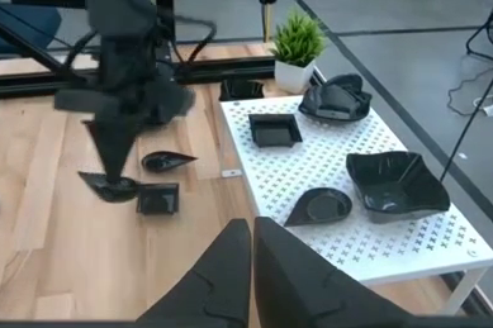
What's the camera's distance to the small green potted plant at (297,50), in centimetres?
81.4 centimetres.
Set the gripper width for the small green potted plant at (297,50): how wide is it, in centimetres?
8.4 centimetres.
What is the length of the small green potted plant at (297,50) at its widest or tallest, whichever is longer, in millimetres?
148 millimetres.
